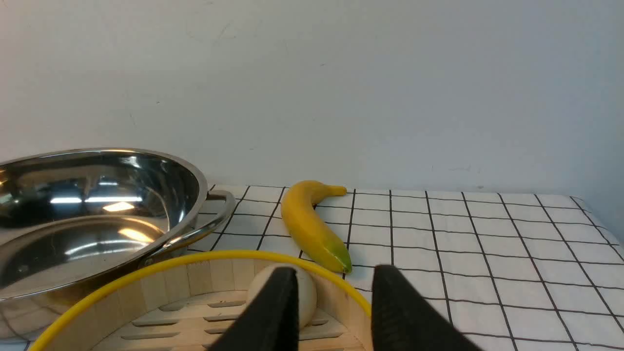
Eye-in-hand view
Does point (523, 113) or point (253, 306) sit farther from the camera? Point (523, 113), by depth.
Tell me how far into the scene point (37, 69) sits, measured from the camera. Its depth is about 0.564m.
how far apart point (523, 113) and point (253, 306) They're about 0.541m apart.
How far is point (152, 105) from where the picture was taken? That's 0.577m.
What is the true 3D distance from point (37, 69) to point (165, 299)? I'd say 0.382m.
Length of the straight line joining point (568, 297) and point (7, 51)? 0.690m or so.
